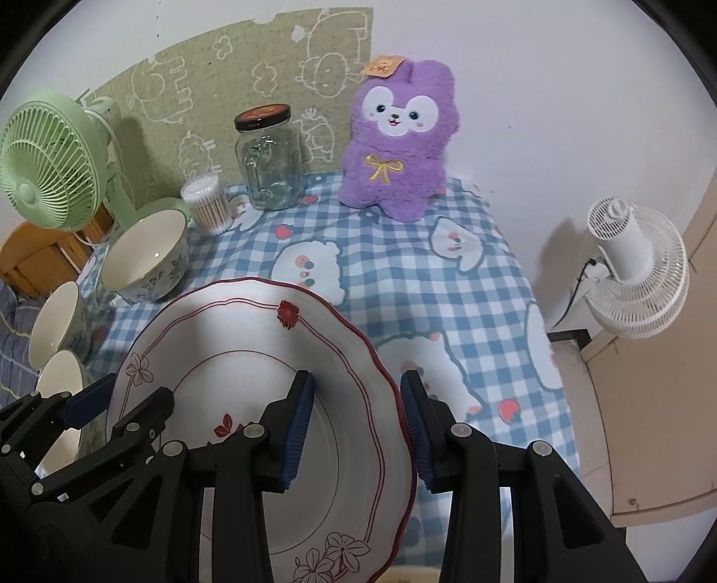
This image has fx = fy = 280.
Tell me by how much the surface at 500,224 is farther from the camera than the surface at 125,318. Answer in mm. 239
Is the surface at 308,86 less than 200 millimetres out from the lens? True or false? False.
I'm trying to tell which is farther from the camera, the surface at 362,420 or the surface at 461,97. surface at 461,97
How far off is the surface at 508,400 from whoever took this picture? Answer in mm. 208
Give me the range from the camera to the surface at 477,137. Answer in mm. 350
distance the surface at 125,318 and the surface at 461,97
Answer in mm. 552
